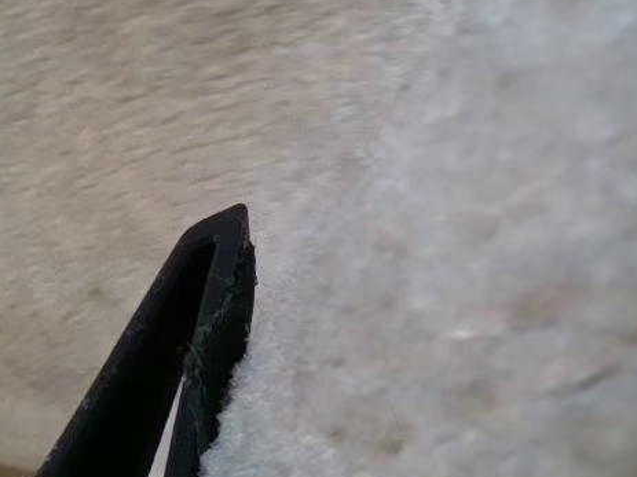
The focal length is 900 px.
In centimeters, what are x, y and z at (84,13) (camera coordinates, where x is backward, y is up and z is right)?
(-21.2, 5.2, -5.4)

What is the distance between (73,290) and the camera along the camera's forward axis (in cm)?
31.4

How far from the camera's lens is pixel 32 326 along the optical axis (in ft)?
1.156

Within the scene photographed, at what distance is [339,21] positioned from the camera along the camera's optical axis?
182 millimetres

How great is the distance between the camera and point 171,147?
234 mm

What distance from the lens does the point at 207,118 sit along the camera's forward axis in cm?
22.0

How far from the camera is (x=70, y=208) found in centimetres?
27.6

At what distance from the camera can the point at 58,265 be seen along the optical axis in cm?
30.5

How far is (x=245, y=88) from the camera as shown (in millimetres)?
207

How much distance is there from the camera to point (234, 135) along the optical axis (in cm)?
21.9
